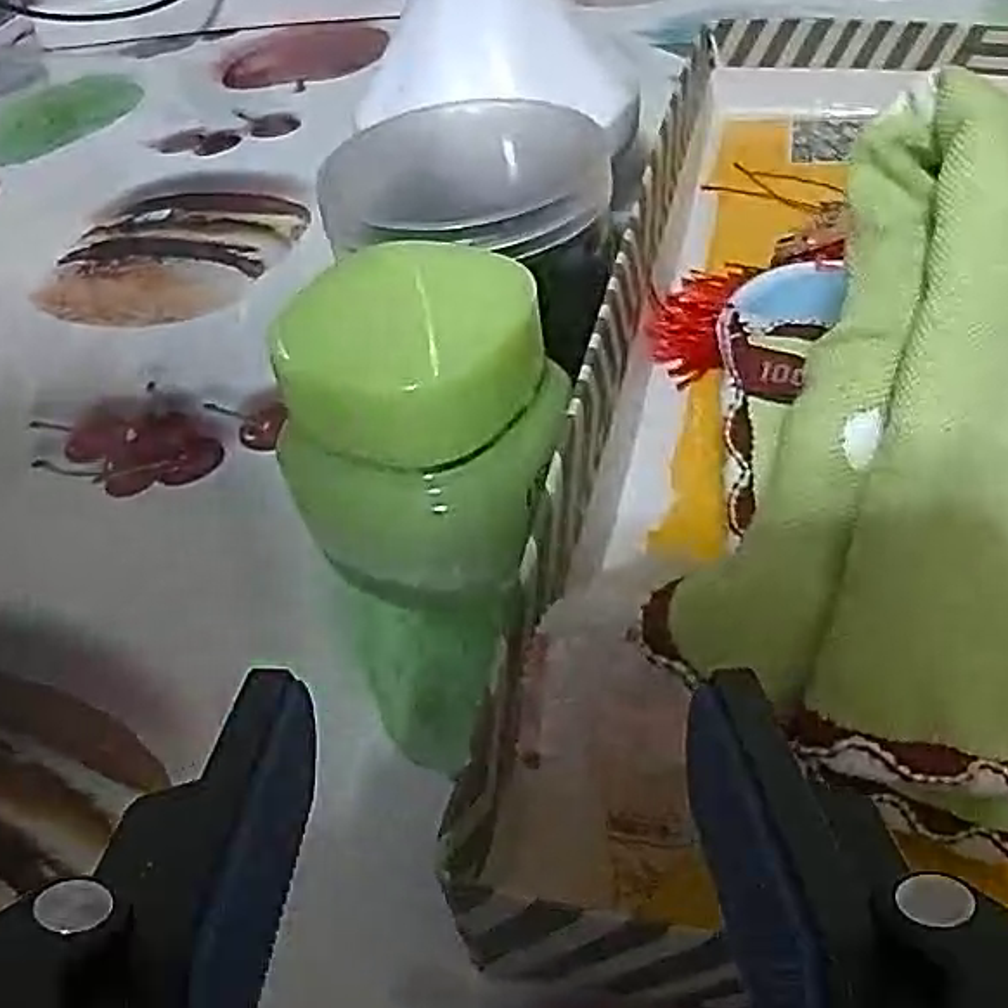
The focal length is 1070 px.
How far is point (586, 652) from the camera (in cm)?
15.2
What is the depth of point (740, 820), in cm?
9.1
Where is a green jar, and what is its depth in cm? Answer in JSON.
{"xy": [425, 399], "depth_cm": 18.1}
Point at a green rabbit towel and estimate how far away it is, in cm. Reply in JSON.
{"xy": [1001, 579], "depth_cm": 13.0}
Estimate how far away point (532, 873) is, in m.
0.141
